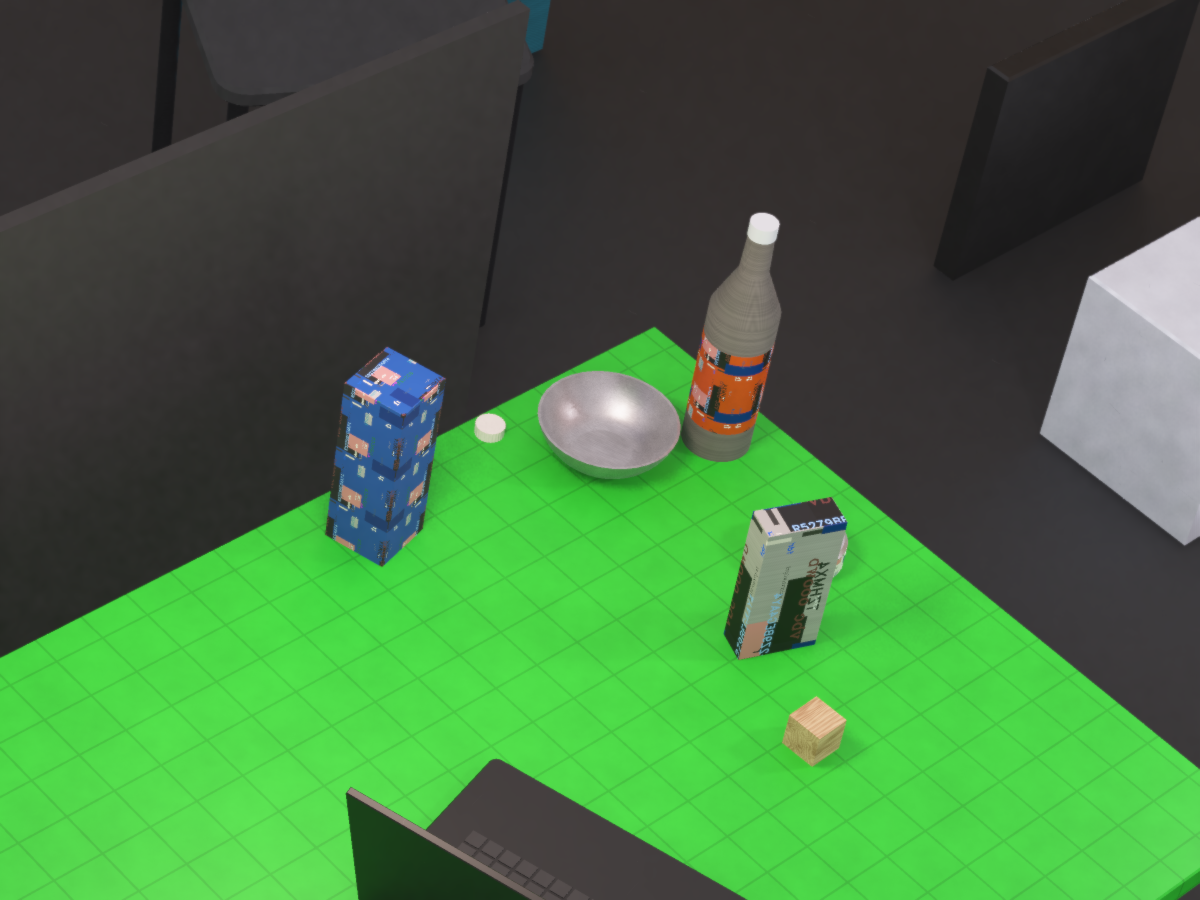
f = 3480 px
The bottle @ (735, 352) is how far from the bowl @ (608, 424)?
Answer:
roughly 0.19 metres
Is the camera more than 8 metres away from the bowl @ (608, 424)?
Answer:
nope
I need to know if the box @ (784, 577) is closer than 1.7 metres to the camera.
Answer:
nope
